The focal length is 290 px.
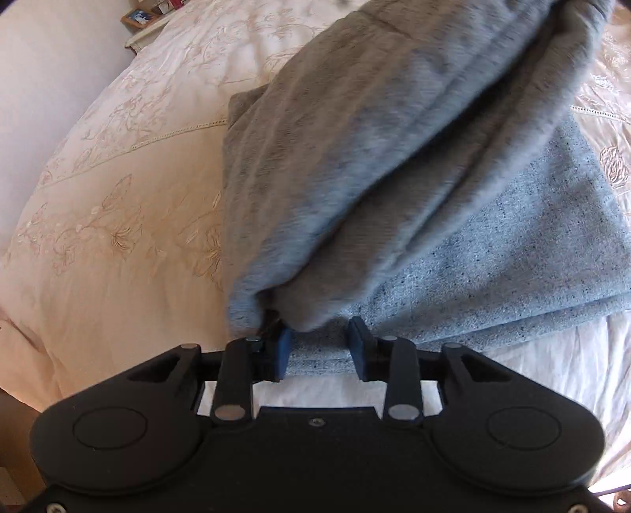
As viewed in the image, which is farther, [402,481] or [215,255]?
[215,255]

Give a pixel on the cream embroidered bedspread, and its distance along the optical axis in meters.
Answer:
(118,197), 0.268 meters

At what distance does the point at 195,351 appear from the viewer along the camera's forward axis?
0.091 metres

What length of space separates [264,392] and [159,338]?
4.00 inches

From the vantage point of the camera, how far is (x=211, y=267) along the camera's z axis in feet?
0.693

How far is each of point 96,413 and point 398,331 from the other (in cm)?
14.5

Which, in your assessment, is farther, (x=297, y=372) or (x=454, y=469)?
(x=297, y=372)

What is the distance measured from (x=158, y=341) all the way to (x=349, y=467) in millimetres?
206

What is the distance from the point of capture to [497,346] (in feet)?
0.499

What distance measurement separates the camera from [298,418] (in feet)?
0.195

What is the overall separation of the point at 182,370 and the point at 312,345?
0.084 m

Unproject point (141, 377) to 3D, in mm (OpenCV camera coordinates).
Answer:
(-57, 37, 74)

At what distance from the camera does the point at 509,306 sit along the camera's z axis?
0.146 m

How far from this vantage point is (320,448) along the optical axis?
51mm

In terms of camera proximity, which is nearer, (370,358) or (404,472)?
(404,472)

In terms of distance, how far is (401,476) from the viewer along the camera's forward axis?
0.042 meters

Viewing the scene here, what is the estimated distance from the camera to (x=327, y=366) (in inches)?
6.10

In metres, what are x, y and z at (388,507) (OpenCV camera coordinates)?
(0.011, 0.041, 0.035)
